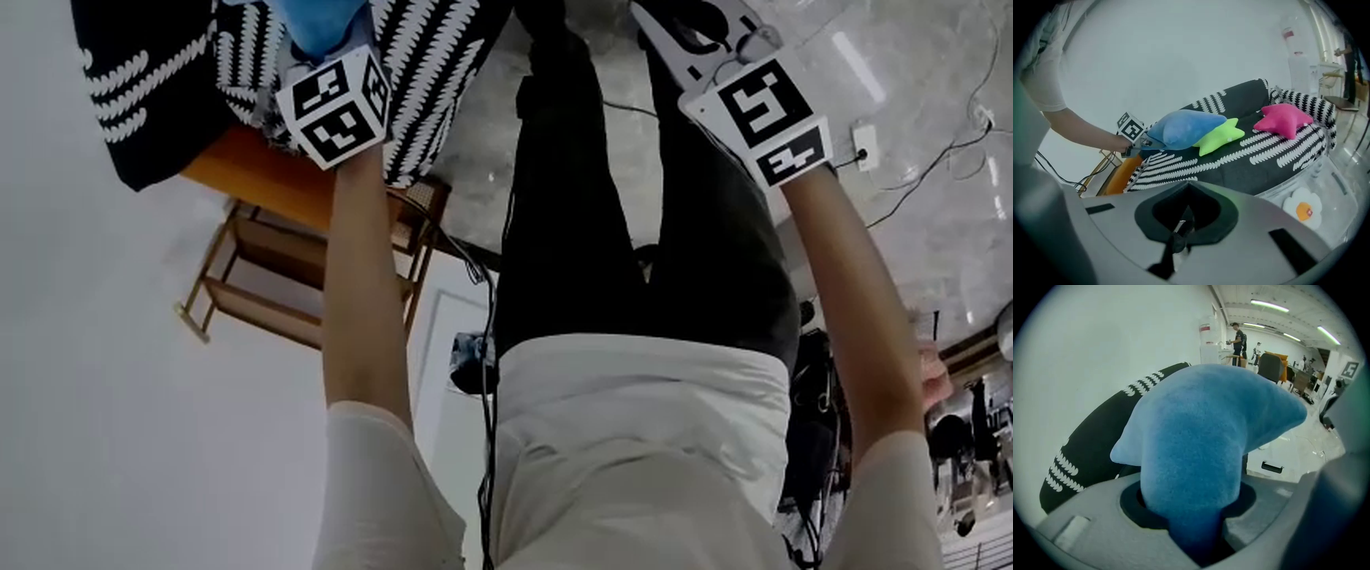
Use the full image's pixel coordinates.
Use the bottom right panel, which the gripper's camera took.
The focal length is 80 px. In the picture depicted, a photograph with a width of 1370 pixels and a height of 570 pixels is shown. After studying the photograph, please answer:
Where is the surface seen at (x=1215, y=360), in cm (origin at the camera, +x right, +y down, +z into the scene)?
(39.8, -107.1, 113.8)

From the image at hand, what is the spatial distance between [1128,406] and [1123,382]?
0.158 metres

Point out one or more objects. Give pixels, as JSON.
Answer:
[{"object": "blue pillow", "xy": [1196, 452]}]

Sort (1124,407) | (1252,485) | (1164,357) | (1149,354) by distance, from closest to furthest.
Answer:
(1252,485) → (1124,407) → (1149,354) → (1164,357)

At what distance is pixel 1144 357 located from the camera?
0.431m

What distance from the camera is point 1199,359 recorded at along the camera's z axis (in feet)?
3.795

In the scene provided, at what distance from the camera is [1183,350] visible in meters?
0.769

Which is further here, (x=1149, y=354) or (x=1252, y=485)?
(x=1149, y=354)

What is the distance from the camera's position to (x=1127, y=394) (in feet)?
1.202

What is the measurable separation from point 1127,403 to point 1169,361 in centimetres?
56.5

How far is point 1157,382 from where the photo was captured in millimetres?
511

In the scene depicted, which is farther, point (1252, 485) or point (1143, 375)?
point (1143, 375)

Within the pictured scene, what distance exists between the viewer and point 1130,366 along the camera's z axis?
374 mm

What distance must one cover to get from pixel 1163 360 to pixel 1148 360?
162 millimetres

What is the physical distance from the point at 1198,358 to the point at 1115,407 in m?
1.365

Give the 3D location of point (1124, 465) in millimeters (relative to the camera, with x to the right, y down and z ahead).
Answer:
(-346, 211, 346)

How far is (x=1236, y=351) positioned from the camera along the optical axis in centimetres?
245.0

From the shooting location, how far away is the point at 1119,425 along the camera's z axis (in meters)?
0.336
